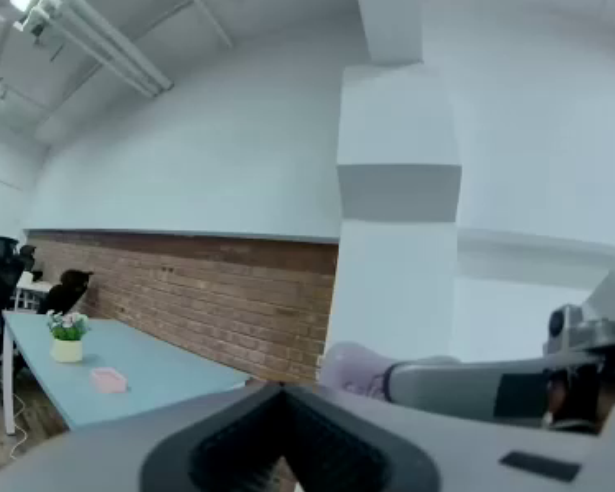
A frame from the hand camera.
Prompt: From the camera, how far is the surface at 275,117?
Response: 1.294 m

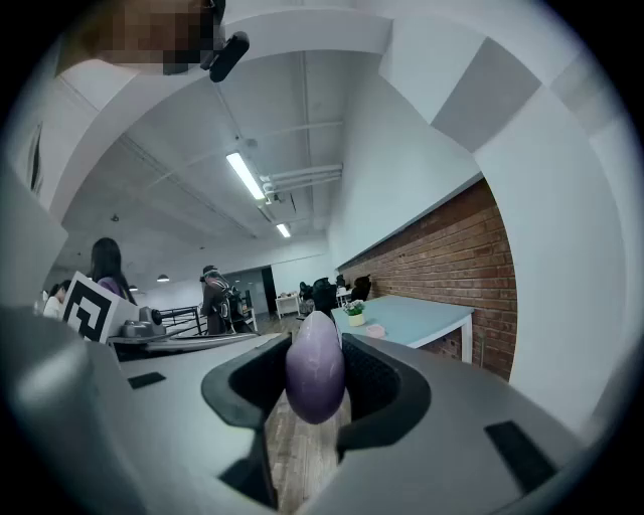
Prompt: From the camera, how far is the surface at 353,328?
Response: 1.001 m

